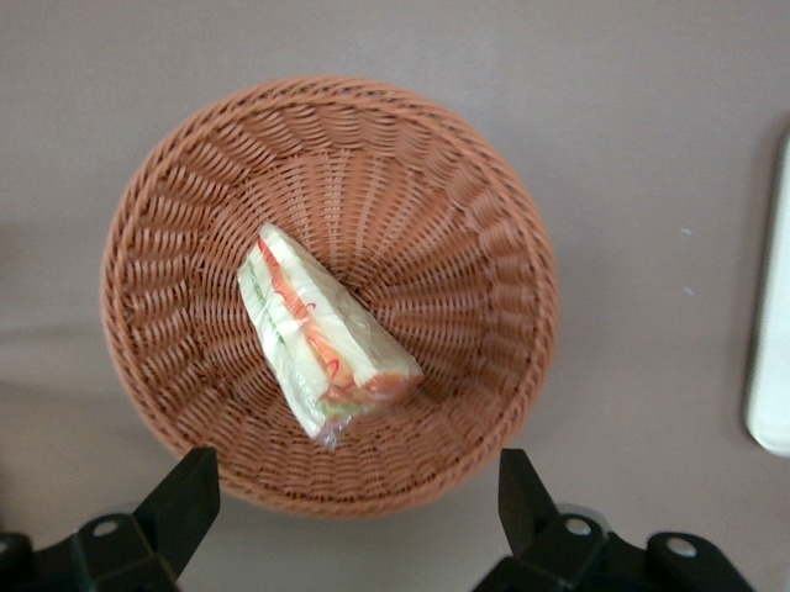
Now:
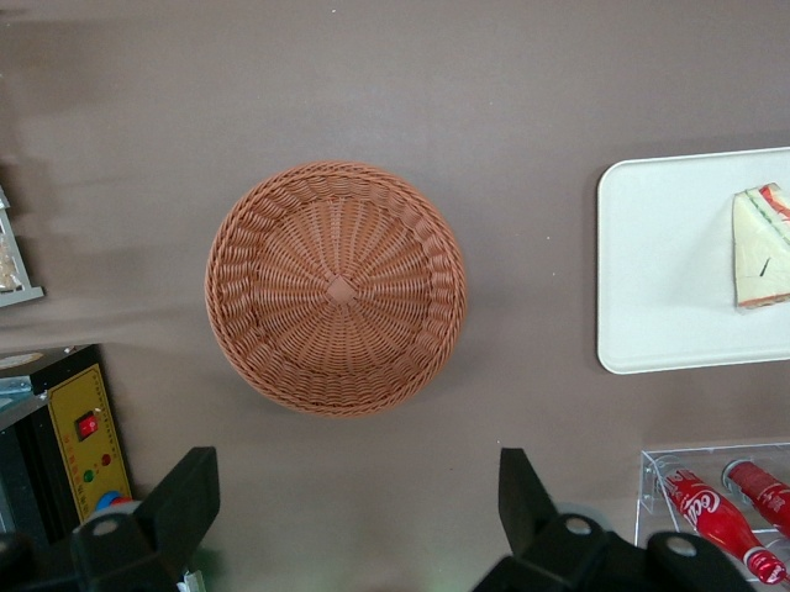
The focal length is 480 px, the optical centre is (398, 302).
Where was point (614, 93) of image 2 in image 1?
out of view
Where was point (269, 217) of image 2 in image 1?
[219, 180]
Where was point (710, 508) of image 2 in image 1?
out of view
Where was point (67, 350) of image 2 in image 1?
out of view
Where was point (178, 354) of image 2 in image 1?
[78, 397]
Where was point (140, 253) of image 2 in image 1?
[6, 234]
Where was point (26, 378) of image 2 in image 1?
out of view
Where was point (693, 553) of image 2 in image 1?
on the gripper
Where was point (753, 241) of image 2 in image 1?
out of view
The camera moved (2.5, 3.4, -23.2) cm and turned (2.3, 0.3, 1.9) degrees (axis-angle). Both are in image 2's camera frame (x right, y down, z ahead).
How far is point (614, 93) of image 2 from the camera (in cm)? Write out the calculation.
Match in image 1: out of view, so can't triangulate
Depth by eye: about 55.0 cm
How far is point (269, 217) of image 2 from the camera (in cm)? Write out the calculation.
Match in image 1: (219, 180)
Lens distortion: small
Without the rotation = (219, 180) rotated by (-2.3, -0.3, -1.9) degrees = (214, 206)
Parallax in x = 214 - 269 = -55 px
Pixels from centre = 214 - 398 = -184 px
Depth = (focal length * move right - pixels from centre * move ahead) / parallax = (480 * 2.5 - (-184) * (-23.2)) / (-55) = (1200 - 4268.8) / (-55) = -3068.8 / (-55) = 55.8 cm
